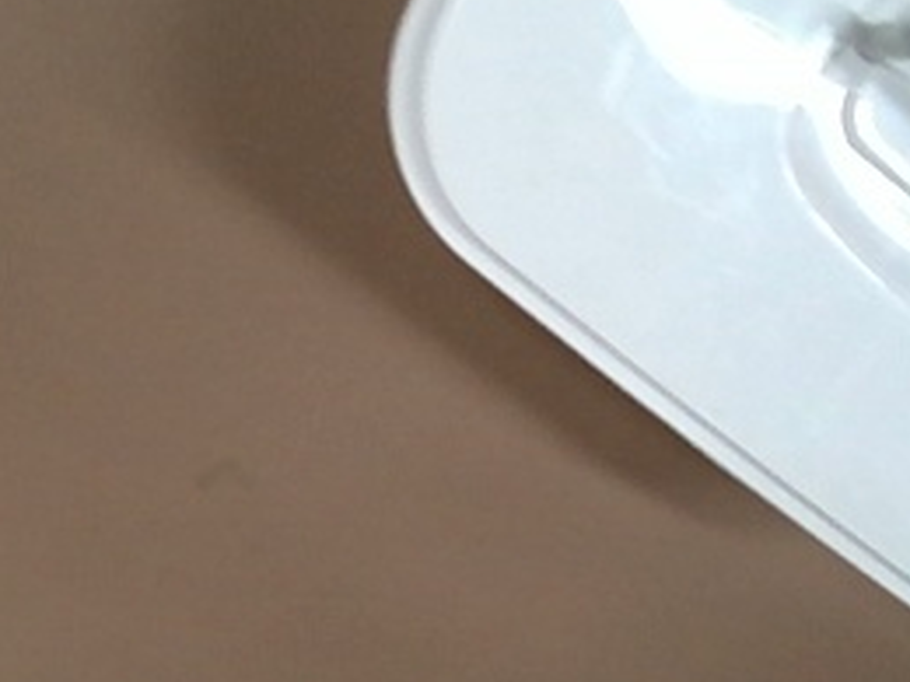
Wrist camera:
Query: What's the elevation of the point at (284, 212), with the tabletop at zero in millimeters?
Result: 0
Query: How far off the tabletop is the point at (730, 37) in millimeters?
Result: 156
